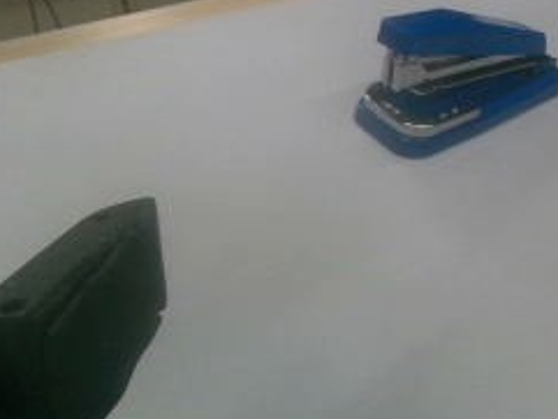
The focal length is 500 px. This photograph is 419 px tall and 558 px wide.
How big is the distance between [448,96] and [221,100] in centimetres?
13.4

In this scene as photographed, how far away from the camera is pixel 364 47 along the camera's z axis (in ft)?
1.146

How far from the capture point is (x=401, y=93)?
25.6 cm

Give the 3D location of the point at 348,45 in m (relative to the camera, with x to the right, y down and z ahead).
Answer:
(0.051, -0.119, 0.355)

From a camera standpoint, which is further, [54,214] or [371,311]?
[54,214]

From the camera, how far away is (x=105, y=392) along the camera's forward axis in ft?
0.245

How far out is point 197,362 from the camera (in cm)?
17.9

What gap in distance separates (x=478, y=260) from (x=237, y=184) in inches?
4.63

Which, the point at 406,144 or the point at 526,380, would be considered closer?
the point at 526,380

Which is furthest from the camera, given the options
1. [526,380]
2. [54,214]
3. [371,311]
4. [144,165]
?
[144,165]

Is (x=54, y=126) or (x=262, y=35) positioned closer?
(x=54, y=126)

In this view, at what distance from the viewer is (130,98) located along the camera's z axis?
1.036 feet

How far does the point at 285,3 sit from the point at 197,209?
0.251m

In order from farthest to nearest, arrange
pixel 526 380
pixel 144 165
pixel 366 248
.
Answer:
pixel 144 165, pixel 366 248, pixel 526 380

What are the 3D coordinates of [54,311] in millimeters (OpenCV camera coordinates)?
(-27, 12, 65)

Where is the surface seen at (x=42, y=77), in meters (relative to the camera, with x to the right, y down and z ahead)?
(-0.153, -0.087, 0.341)

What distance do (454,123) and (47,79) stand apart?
25.8 cm

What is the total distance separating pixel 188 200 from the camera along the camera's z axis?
0.243 meters

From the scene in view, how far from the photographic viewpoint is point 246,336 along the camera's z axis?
185 millimetres

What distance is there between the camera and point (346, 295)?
0.195m

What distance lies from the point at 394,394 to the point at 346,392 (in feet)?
0.052

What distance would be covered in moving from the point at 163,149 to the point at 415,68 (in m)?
0.138

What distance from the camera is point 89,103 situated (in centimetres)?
31.4
